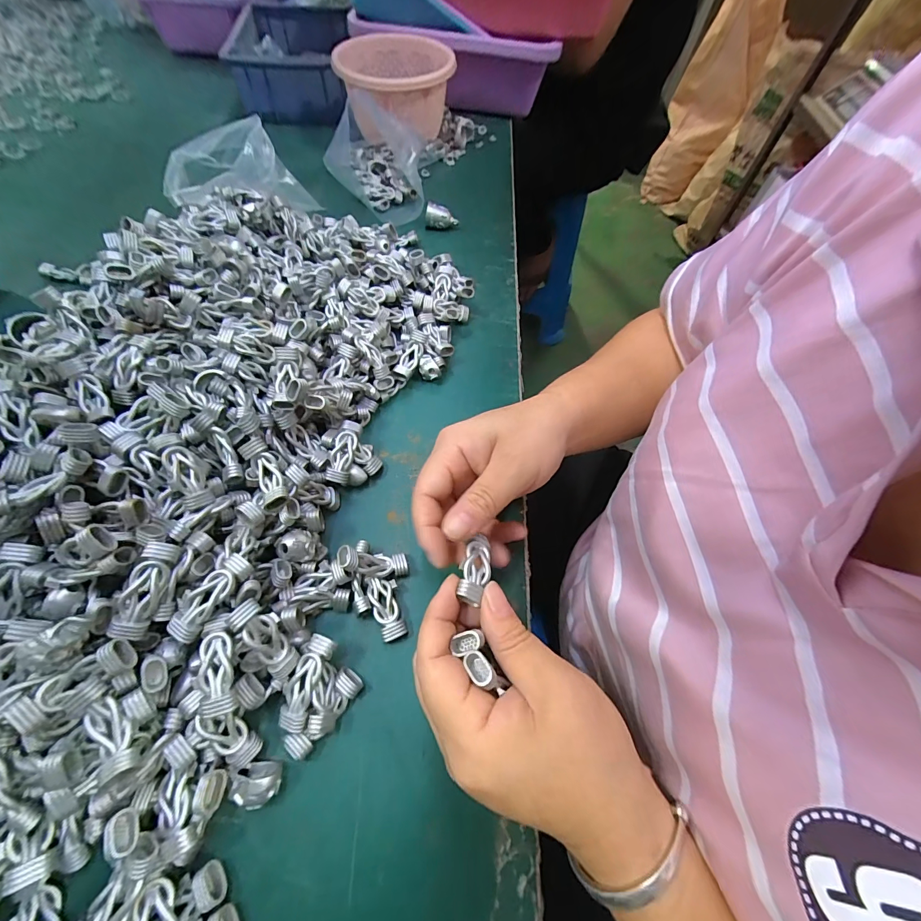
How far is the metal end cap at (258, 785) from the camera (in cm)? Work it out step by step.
Edge pixels: (228, 785), (280, 785)
True span ≈ 2.6 cm
Span in the image = 280 − 228 = 52 px
Focal length ≈ 390 px
Depth = focal length × true span ÷ span in the image = 390 × 2.6 ÷ 52 = 19.5 cm
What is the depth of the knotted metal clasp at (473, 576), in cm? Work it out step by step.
Edge pixels: (484, 536), (468, 606)
True span ≈ 3.7 cm
Span in the image = √((484 − 468)² + (606 − 536)²) = 72 px
Depth = focal length × true span ÷ span in the image = 390 × 3.7 ÷ 72 = 20.0 cm
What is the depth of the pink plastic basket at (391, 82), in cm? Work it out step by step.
Edge pixels: (332, 69), (456, 69)
True span ≈ 15.6 cm
Span in the image = 456 − 332 = 124 px
Depth = focal length × true span ÷ span in the image = 390 × 15.6 ÷ 124 = 49.1 cm
